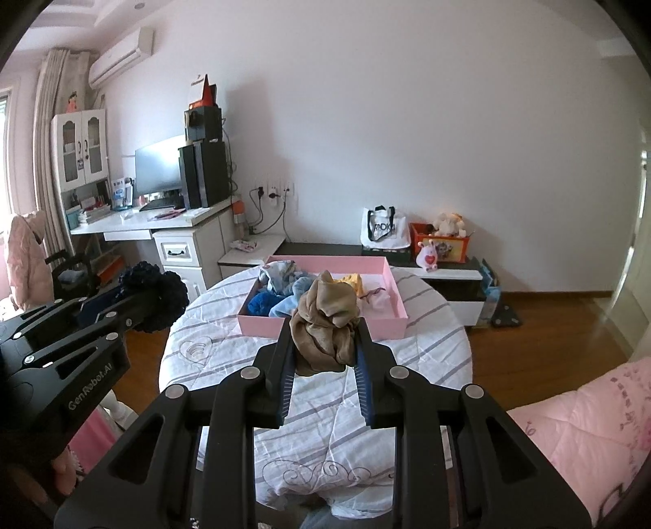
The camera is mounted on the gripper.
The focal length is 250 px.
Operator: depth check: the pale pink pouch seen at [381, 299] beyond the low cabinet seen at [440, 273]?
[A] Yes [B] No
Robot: B
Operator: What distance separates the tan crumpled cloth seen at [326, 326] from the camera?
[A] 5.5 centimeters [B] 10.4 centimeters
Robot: B
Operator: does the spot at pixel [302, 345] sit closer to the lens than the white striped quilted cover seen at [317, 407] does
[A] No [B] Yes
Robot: B
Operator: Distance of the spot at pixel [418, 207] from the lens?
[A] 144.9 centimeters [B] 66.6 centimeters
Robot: A
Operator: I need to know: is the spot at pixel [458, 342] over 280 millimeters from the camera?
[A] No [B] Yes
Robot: B
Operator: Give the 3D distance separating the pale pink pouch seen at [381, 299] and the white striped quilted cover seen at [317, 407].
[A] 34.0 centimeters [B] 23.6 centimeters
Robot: B
